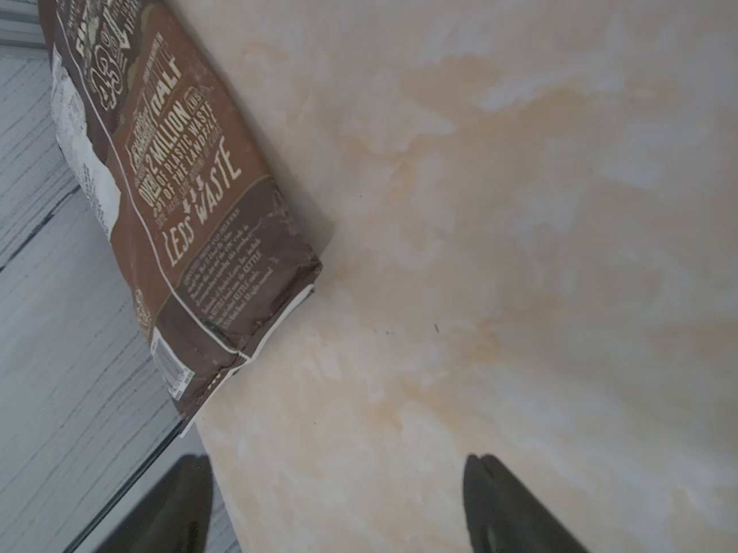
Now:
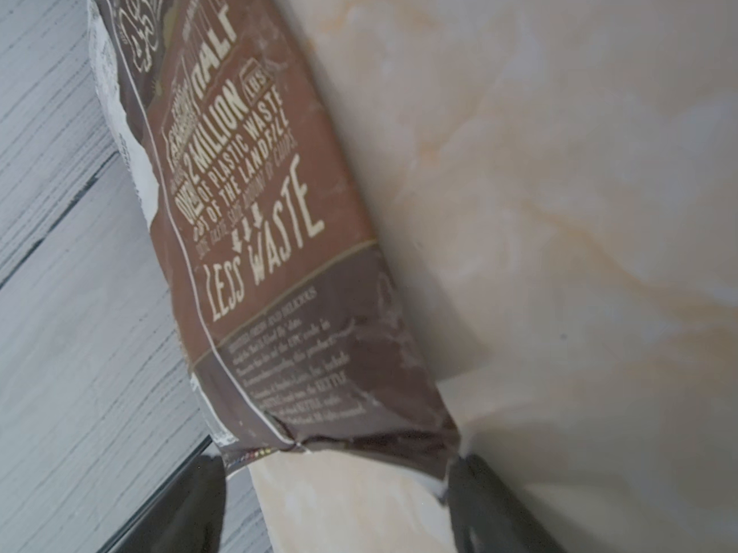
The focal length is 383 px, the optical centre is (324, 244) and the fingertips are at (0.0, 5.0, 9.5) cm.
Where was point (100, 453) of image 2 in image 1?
[60, 460]
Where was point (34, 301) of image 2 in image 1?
out of view
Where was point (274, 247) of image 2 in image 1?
[212, 195]
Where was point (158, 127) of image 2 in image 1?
[122, 146]
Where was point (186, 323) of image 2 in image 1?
[149, 283]
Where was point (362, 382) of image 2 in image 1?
[269, 252]
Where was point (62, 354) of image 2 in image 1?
[22, 369]
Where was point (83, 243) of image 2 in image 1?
[41, 270]
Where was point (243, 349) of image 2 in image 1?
[195, 273]
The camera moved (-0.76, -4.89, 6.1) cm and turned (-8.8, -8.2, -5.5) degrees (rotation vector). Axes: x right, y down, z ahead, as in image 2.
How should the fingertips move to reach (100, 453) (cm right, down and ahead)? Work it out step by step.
Match in image 1: (60, 460)
Lens distortion: small
Corrected for the turn = (60, 460) rotated by (8.8, 8.2, 5.5) degrees = (133, 355)
Disparity in y = 355 − 453 = -98 px
Pixels from centre = 355 − 244 = 111 px
Depth = (focal length × move down − pixels from centre × move ahead) ÷ disparity = (383 × (-4.89) − 111 × 6.1) ÷ (-98) = (-1872.87 − 677.1) ÷ (-98) = -2549.97 ÷ (-98) = 26.0 cm
Right of the camera ≈ -15.3 cm
Down from the camera ≈ 13.3 cm
From the fingertips = (right, down, depth) − fingertips = (-15.3, 13.3, 26.0) − (0.0, 5.0, 9.5) = (-15.3, 8.3, 16.5) cm
Is that point where the fingertips would close? no
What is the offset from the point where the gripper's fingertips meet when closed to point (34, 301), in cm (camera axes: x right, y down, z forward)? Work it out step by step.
Match in image 1: out of view, so can't triangulate
Estimated depth ≈ 25.2 cm
Right of the camera ≈ -19.1 cm
Down from the camera ≈ 3.5 cm
From the fingertips = (right, down, depth) − fingertips = (-19.1, 3.5, 25.2) − (0.0, 5.0, 9.5) = (-19.1, -1.5, 15.7) cm
Is that point where the fingertips would close? no
